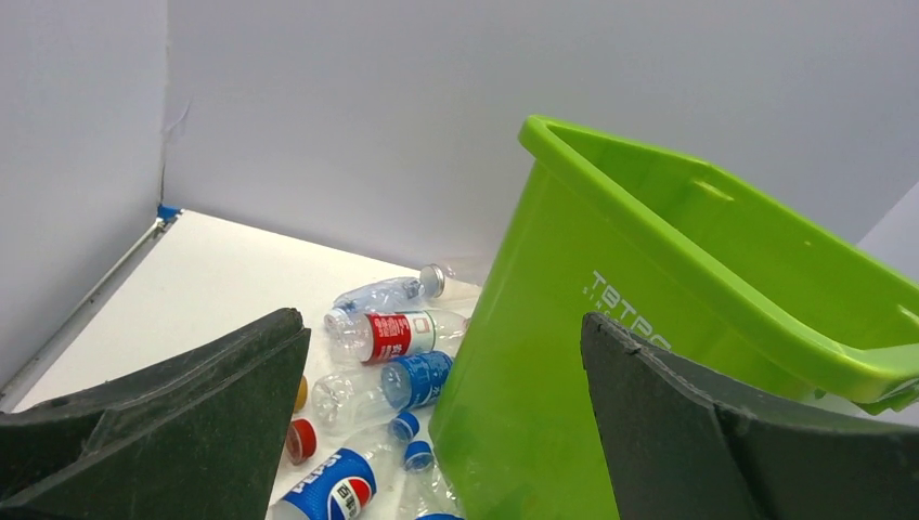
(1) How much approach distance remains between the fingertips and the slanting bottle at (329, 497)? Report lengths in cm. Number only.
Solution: 1.7
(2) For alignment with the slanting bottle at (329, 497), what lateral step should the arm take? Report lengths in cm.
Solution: 10.5 to the left
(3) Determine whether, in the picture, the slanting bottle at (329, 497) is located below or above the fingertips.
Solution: below
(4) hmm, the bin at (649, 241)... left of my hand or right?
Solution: right
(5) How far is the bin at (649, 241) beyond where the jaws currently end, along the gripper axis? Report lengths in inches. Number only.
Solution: 4.2
